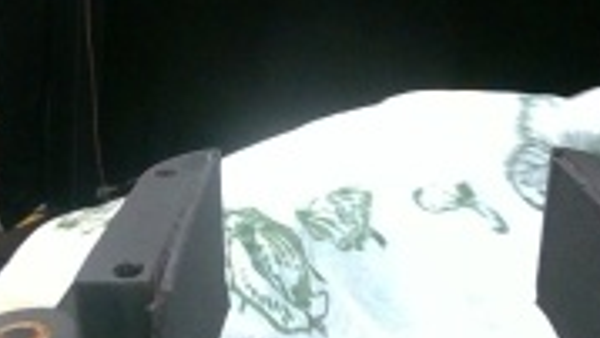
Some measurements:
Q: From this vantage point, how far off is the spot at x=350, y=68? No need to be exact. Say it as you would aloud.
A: One hundred forty centimetres
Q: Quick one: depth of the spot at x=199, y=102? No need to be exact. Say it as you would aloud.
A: One hundred sixty-one centimetres
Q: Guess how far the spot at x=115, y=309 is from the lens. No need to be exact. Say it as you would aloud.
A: Seven centimetres
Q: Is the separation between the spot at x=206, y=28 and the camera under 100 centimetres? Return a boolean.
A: False
